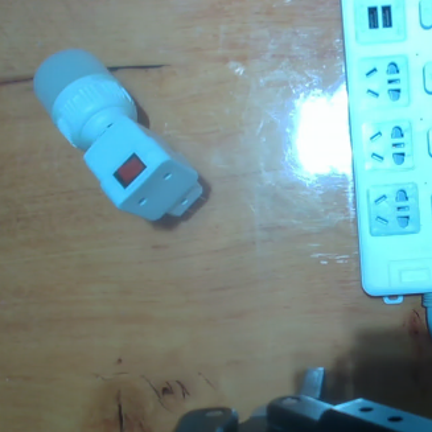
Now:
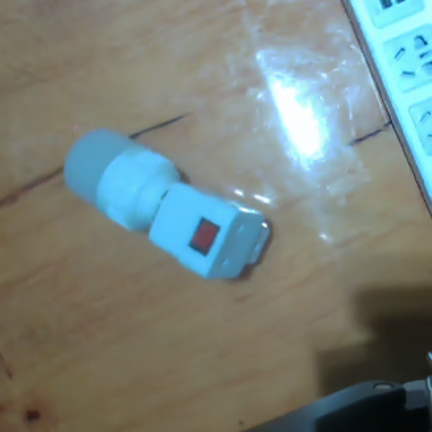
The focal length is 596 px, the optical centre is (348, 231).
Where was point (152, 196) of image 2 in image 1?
[101, 122]
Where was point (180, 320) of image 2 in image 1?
[97, 247]
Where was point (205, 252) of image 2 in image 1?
[125, 185]
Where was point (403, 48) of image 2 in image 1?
[376, 68]
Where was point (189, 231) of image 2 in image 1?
[118, 162]
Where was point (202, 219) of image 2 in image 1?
[133, 155]
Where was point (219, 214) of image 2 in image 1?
[151, 156]
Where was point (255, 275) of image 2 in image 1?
[179, 229]
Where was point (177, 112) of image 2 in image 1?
[159, 60]
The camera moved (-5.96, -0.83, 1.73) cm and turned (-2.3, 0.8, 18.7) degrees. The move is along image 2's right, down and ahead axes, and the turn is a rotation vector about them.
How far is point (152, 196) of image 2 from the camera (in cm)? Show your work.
Same point in image 1: (101, 122)
Lens distortion: small
With the camera's turn undone = (101, 122) rotated by (2.3, -0.8, -18.7) degrees = (64, 184)
Parallax in x = 64 - 152 = -88 px
Pixels from centre = 64 - 348 = -284 px
Depth = (focal length * move right - pixels from centre * move ahead) / parallax = (596 * (-5.96) - (-284) * 1.73) / (-88) = (-3552.16 - (-491.32)) / (-88) = -3060.84 / (-88) = 34.8 cm
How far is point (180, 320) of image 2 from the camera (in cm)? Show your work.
Same point in image 1: (97, 247)
Lens distortion: small
With the camera's turn undone = (97, 247) rotated by (2.3, -0.8, -18.7) degrees = (103, 305)
Parallax in x = 103 - 180 = -77 px
Pixels from centre = 103 - 348 = -245 px
Depth = (focal length * move right - pixels from centre * move ahead) / parallax = (596 * (-5.96) - (-245) * 1.73) / (-77) = (-3552.16 - (-423.85)) / (-77) = -3128.31 / (-77) = 40.6 cm
